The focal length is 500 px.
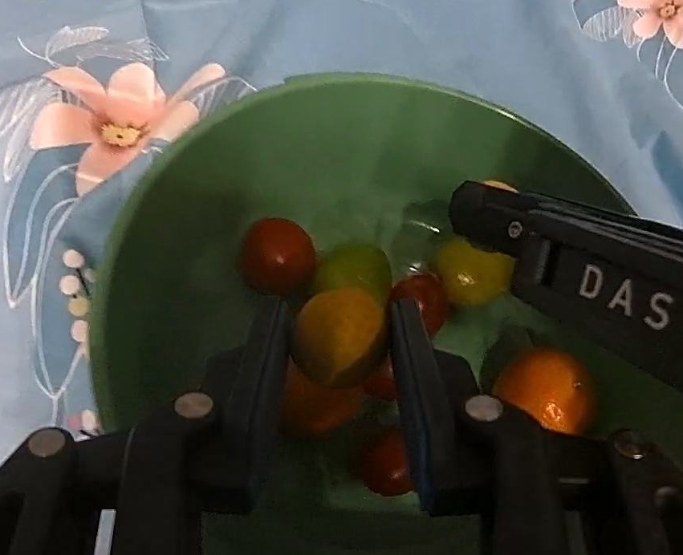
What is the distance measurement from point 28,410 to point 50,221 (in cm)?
7.8

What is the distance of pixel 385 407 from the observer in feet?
0.646

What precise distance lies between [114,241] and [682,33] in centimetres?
55.2

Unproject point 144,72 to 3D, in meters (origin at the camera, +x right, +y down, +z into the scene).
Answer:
(-0.114, -0.113, 0.246)

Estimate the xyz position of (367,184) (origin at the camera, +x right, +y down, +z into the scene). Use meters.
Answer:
(0.012, -0.043, 0.225)

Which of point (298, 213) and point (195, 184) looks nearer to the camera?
point (195, 184)

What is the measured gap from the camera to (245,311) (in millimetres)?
202

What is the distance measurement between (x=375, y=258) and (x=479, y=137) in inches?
2.80

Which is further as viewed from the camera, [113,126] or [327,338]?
[113,126]

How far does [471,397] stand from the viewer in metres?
0.087

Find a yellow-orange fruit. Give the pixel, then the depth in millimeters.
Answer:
[339,339], 114 millimeters

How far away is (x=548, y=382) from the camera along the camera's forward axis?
0.579ft

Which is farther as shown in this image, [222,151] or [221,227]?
[221,227]

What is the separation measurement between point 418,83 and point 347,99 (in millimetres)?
32

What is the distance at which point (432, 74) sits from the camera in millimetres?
318

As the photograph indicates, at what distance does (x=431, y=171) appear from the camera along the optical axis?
0.727 ft

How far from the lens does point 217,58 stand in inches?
9.38

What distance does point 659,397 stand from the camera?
0.161m

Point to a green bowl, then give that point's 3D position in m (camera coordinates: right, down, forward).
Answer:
(182, 244), at (-0.058, -0.011, 0.174)
